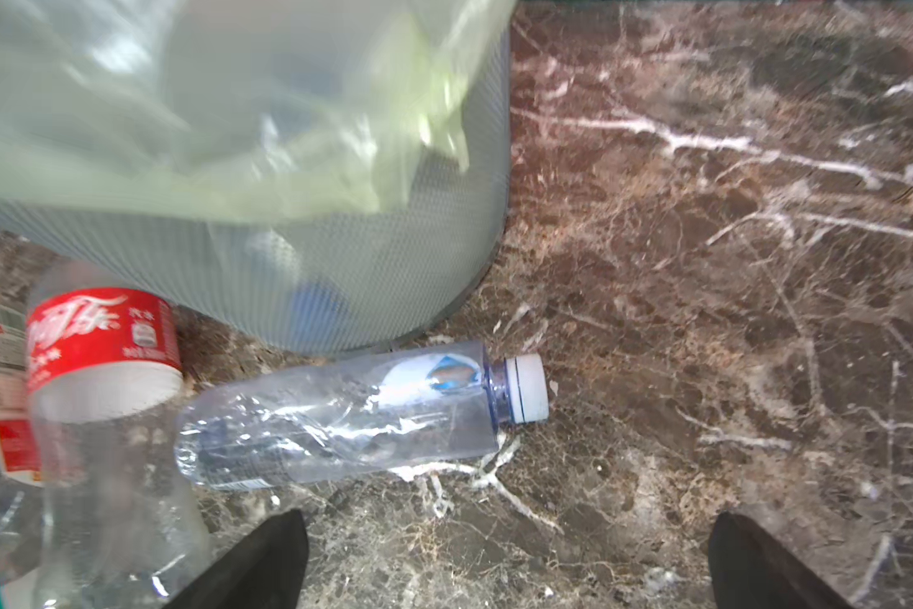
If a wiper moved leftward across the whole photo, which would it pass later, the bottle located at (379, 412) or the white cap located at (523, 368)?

the bottle

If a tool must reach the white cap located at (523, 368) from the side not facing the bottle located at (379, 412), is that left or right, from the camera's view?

right

